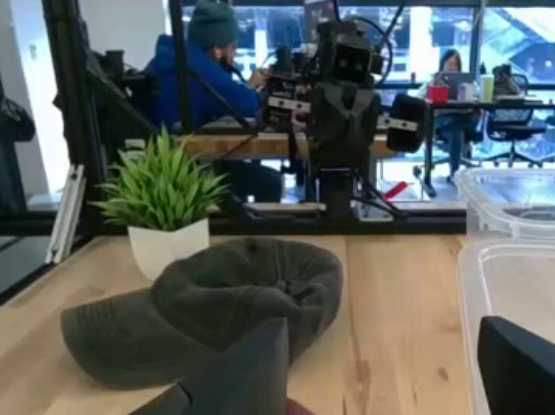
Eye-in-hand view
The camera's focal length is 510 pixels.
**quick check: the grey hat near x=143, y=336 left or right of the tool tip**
left

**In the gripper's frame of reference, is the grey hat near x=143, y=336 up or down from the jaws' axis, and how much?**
0.145 meters down

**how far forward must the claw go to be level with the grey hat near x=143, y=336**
about 0.266 meters

